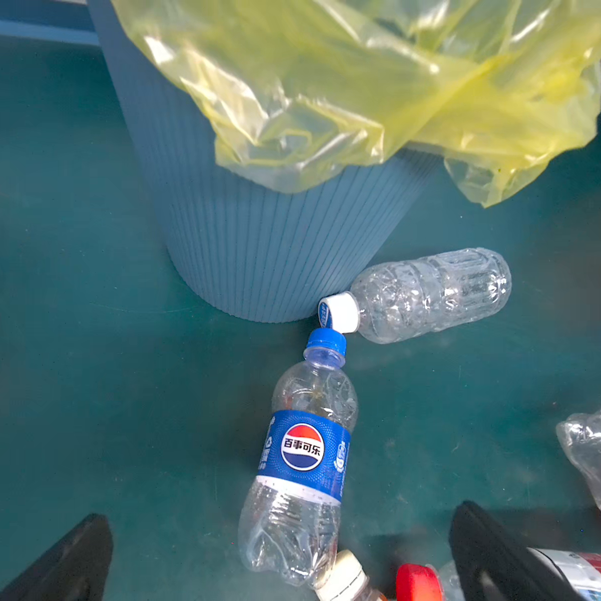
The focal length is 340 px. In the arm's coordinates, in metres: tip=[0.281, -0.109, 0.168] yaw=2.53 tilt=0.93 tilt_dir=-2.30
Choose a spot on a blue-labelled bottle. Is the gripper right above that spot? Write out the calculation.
Blue-labelled bottle: at (290, 512)
Spot straight below the gripper: (240, 513)
Offset right in the picture: about 0.027 m
Offset up in the picture: about 0.000 m
Picture right, in the arm's axes = (cos(yaw), sin(yaw)) = (cos(2.53), sin(2.53)) = (-0.819, 0.574)
Picture up, in the arm's axes = (-sin(yaw), cos(yaw)) = (-0.574, -0.819)
Move = offset right * picture right + offset up * picture up = 0.027 * (-0.819, 0.574) + 0.000 * (-0.574, -0.819) = (-0.022, 0.015) m
Target = tip + move = (0.281, -0.109) + (-0.022, 0.015) = (0.259, -0.094) m
Distance to move = sqrt((-0.022)^2 + 0.015^2) = 0.027 m
Lined up (within 0.02 m)? 0.027 >= 0.02, so no
